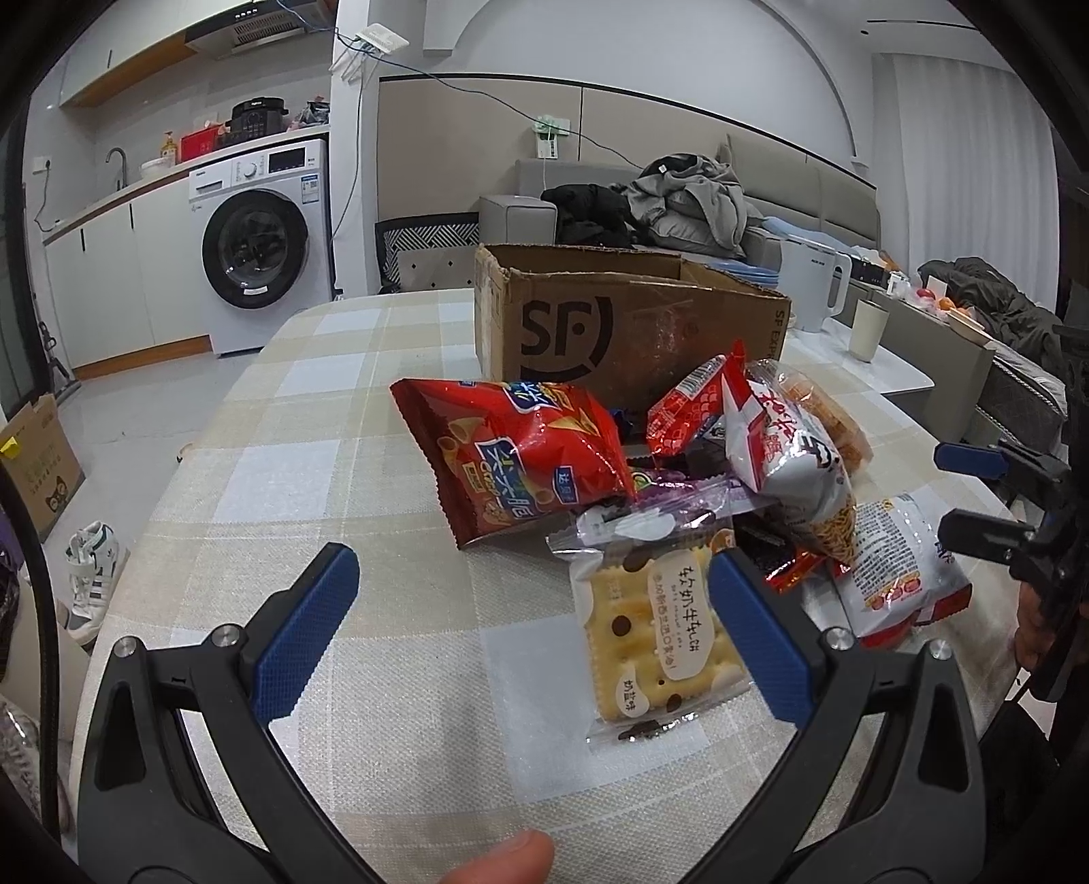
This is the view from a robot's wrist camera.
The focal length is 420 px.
Question: The puffy red cone-chip bag at [519, 452] — how wide is it in reality?
Options: 10 inches | 5 inches | 2 inches
Answer: 2 inches

Question: how long is the thing, the puffy red cone-chip bag at [519, 452]
Options: 6 inches | 3 inches
Answer: 3 inches

Question: Tell me which of the cardboard box at [618, 324] and the puffy red cone-chip bag at [519, 452] is more distant from the lens.
Options: the puffy red cone-chip bag | the cardboard box
Answer: the cardboard box

